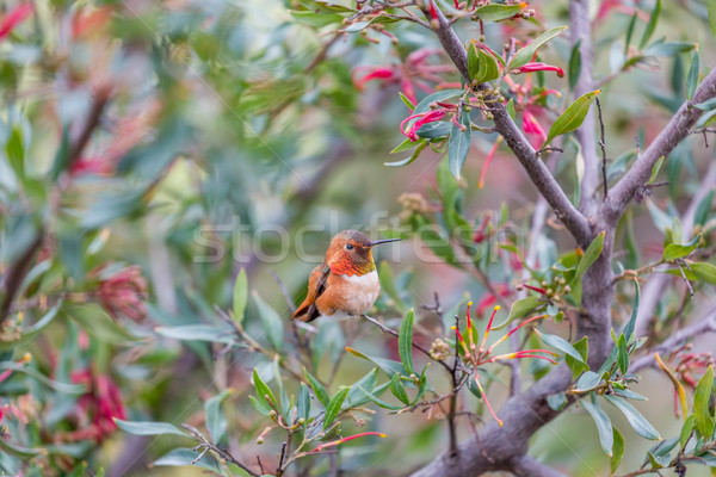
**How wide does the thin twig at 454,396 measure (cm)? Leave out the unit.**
0.2

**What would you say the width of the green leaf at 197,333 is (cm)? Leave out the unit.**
0.6

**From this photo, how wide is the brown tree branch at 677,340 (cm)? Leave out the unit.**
0.5

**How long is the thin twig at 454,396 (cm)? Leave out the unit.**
5.3

